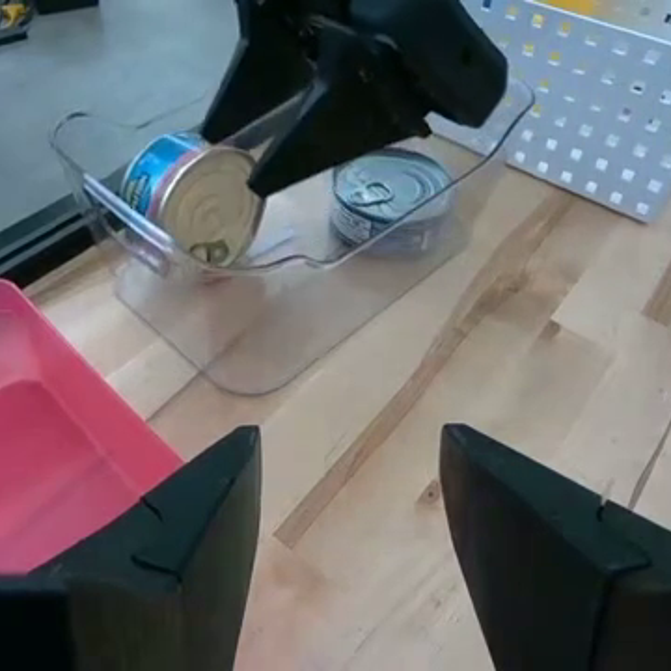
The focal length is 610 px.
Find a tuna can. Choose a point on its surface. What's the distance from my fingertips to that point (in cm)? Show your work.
Where the fingertips would meet: at (355, 447), depth ≈ 11.0 cm
Tuna can: at (396, 178), depth ≈ 41.7 cm
Ahead = object depth - fingertip depth = 41.7 - 11.0 = 30.7 cm
Right of the fingertips ≈ 5.6 cm
Down from the fingertips ≈ -13.2 cm
Distance = √(ahead² + right² + down²) = √(30.7² + 5.6² + (-13.2)²) = 33.9 cm
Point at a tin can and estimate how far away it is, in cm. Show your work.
Location: (185, 187)
Edge pixels: (148, 147), (254, 231)
Size in the image = √((254 - 148)² + (231 - 147)²) = 135 px
Physical size ≈ 6.9 cm
Distance = focal length × physical size / size in the image = 610 × 6.9 / 135 = 31.2 cm
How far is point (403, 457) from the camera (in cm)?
31.6
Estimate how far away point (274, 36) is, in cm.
32.0
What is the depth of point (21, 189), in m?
1.870
